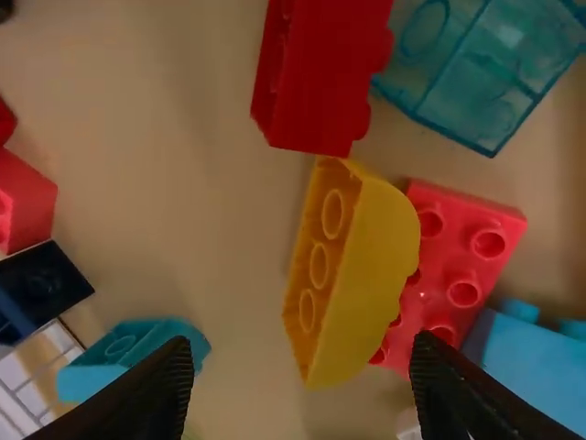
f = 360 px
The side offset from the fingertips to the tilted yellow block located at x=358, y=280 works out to 1.3 centimeters to the right.
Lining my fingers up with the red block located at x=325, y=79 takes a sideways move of 0.5 centimeters to the right.
